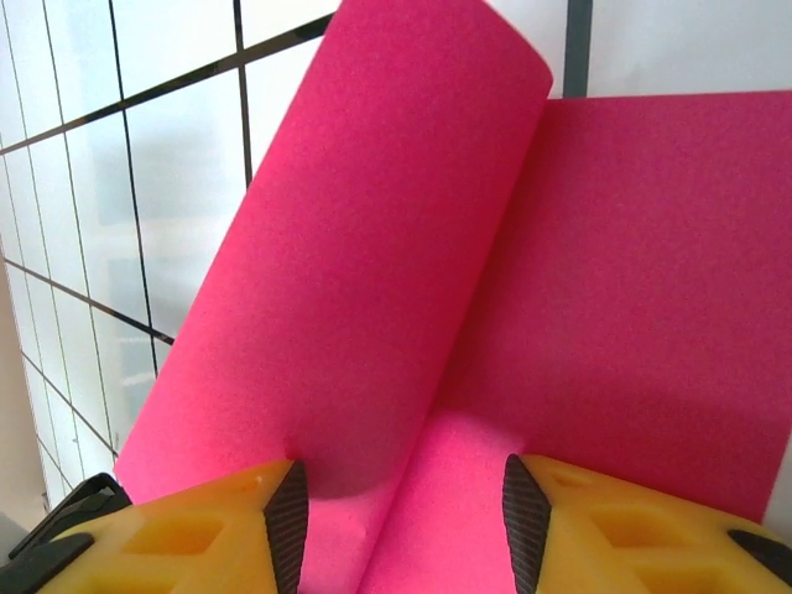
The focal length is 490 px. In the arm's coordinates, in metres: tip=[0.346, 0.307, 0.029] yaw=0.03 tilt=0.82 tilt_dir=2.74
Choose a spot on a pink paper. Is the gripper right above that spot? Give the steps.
Pink paper: at (309, 355)
Where the gripper would land: (448, 459)
Offset right in the picture: about -0.012 m
Offset up in the picture: about 0.025 m
Picture right, in the arm's axes = (cos(yaw), sin(yaw)) = (cos(0.03), sin(0.03)) = (1.000, 0.030)
Picture up, in the arm's axes = (-sin(yaw), cos(yaw)) = (-0.030, 1.000)
Move = offset right * picture right + offset up * picture up = -0.012 * (1.000, 0.030) + 0.025 * (-0.030, 1.000) = (-0.013, 0.025) m
Goal = tip + move = (0.346, 0.307) + (-0.013, 0.025) = (0.333, 0.332) m
Distance to move = sqrt((-0.013)^2 + 0.025^2) = 0.028 m
Lined up (within 0.02 m)? 0.028 >= 0.02, so no
